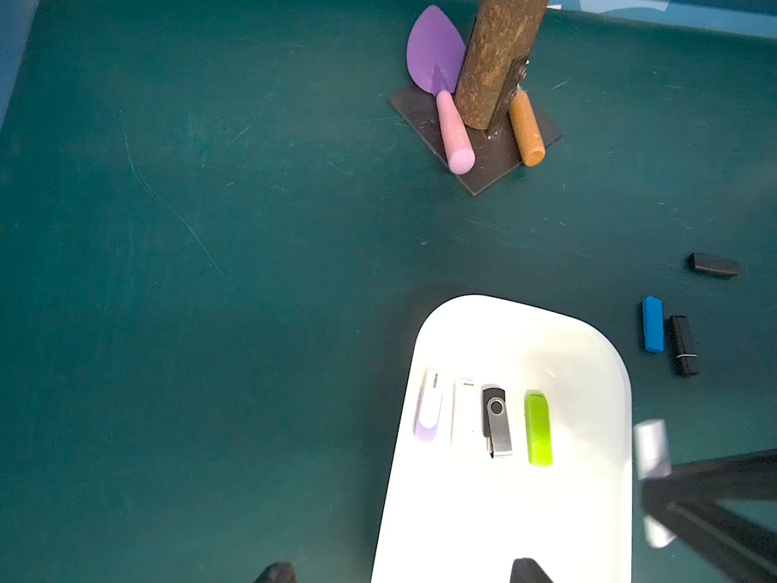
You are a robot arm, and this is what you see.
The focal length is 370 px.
**Question:** Horizontal alignment with the black drive at (683, 344) requires moving which way, left or right?
**Answer:** Right.

**Question:** fingertips—the blue drive at (652, 324) distance (centimetres)?
**Answer:** 35.5 cm.

**Question:** The black drive at (683, 344) — how far ahead of the fingertips along the approach axis (centimetres)?
**Answer:** 25.2 cm.

